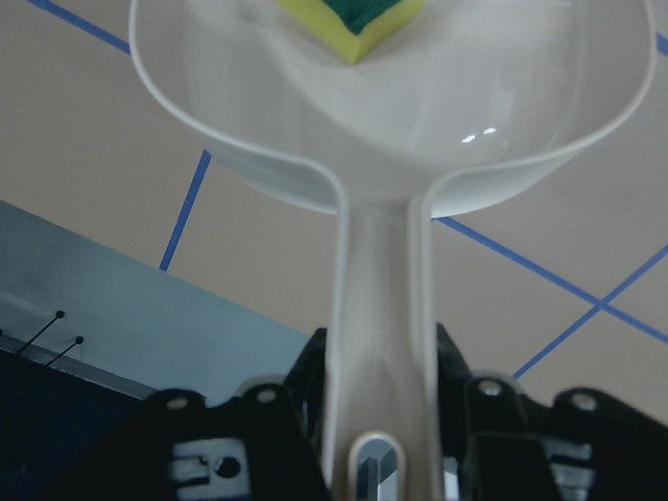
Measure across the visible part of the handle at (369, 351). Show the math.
Actual size ≈ 2.9 cm
Endpoints: (327, 353), (435, 348)
Size in pixels = sqrt((435 - 327)^2 + (353 - 348)^2) = 108 px
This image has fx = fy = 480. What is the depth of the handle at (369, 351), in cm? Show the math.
Distance = focal length * actual size / size in pixels = 480 * 2.9 / 108 = 12.9 cm
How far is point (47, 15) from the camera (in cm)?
43.3
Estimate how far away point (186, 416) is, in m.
0.101
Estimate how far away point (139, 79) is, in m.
0.452
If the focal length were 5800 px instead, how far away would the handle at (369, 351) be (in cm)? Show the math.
Distance = focal length * actual size / size in pixels = 5800 * 2.9 / 108 = 155.7 cm
